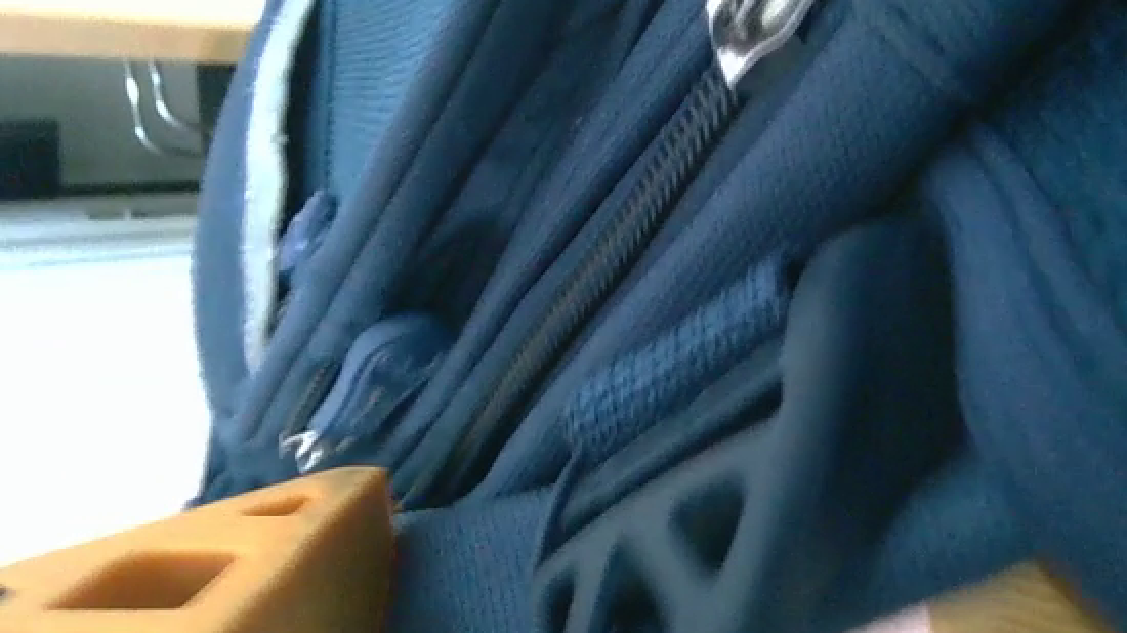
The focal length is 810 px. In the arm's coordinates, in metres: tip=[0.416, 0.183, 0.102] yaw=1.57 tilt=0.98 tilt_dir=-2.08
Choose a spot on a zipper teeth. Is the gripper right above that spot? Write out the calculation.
Zipper teeth: at (685, 140)
Spot straight below the gripper: (656, 507)
Gap right in the picture ≈ 0.013 m
Gap up in the picture ≈ 0.042 m
Picture right, in the arm's axes = (cos(yaw), sin(yaw)) = (cos(1.57), sin(1.57)) = (0.001, 1.000)
Picture up, in the arm's axes = (-sin(yaw), cos(yaw)) = (-1.000, 0.001)
Move = gap right * picture right + gap up * picture up = 0.013 * (0.001, 1.000) + 0.042 * (-1.000, 0.001) = (-0.042, 0.013) m
New position = tip + move = (0.416, 0.183) + (-0.042, 0.013) = (0.374, 0.196) m
Distance to move = sqrt((-0.042)^2 + 0.013^2) = 0.044 m
Lined up (within 0.02 m)? 0.044 >= 0.02, so no
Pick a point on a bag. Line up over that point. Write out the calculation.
Bag: at (771, 216)
Spot straight below the gripper: (656, 507)
Gap right in the picture ≈ 0.024 m
Gap up in the picture ≈ 0.035 m
Picture right, in the arm's axes = (cos(yaw), sin(yaw)) = (cos(1.57), sin(1.57)) = (0.001, 1.000)
Picture up, in the arm's axes = (-sin(yaw), cos(yaw)) = (-1.000, 0.001)
Move = gap right * picture right + gap up * picture up = 0.024 * (0.001, 1.000) + 0.035 * (-1.000, 0.001) = (-0.035, 0.024) m
New position = tip + move = (0.416, 0.183) + (-0.035, 0.024) = (0.381, 0.207) m
Distance to move = sqrt((-0.035)^2 + 0.024^2) = 0.042 m
Lined up to begin with (within 0.02 m)? 0.042 >= 0.02, so no
